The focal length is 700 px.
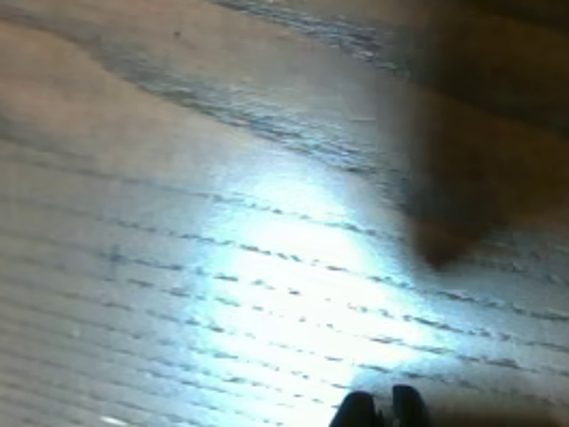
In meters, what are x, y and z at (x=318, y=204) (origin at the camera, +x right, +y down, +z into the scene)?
(0.006, -0.001, 0.113)

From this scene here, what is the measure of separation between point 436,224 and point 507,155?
0.051 ft

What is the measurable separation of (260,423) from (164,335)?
0.95 inches

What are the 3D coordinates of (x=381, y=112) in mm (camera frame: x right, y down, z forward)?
(15, -15, 105)

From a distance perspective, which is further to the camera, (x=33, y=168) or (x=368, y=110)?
(x=33, y=168)

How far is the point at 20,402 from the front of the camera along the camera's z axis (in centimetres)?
14.5

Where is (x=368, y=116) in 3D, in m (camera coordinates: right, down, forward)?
(0.013, -0.015, 0.106)

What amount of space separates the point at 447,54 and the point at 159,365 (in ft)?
0.252

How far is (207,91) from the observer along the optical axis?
0.112 meters

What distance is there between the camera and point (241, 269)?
121 mm

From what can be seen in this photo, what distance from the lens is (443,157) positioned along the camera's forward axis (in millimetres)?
105

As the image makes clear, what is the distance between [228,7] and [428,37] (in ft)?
0.100

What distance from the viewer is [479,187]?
10.5 centimetres

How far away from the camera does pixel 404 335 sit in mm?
117

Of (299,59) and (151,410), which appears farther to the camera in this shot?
(151,410)

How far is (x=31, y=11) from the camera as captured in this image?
116 millimetres

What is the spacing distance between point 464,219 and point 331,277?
2.5 centimetres

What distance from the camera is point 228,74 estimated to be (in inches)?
4.32

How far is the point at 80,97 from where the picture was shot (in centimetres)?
11.8

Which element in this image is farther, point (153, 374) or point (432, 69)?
point (153, 374)
